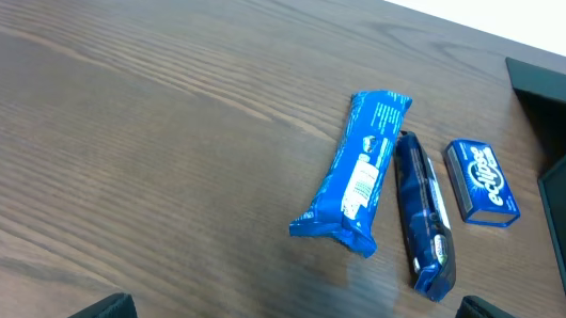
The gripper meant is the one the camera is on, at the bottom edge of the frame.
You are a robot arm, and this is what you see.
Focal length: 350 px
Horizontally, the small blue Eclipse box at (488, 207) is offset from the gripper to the right.
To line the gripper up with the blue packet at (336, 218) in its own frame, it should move 28 millimeters to the right and 39 millimeters down.
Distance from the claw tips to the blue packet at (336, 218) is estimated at 127 millimeters.
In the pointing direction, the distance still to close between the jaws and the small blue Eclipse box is 162 millimeters.
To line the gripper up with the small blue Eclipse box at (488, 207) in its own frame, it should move 151 millimeters to the right and 56 millimeters down.
